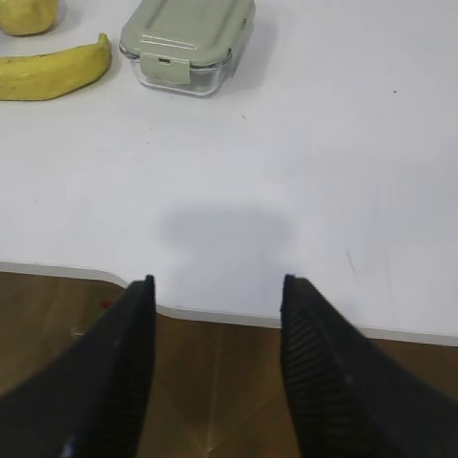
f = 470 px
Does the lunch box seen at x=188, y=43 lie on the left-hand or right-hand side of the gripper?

left

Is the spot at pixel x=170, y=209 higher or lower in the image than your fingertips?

higher

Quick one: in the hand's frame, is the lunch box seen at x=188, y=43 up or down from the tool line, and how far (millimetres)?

up: 37 mm

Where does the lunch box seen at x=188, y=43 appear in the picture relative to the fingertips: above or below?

above

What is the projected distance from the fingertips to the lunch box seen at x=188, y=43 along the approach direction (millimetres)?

about 332 mm

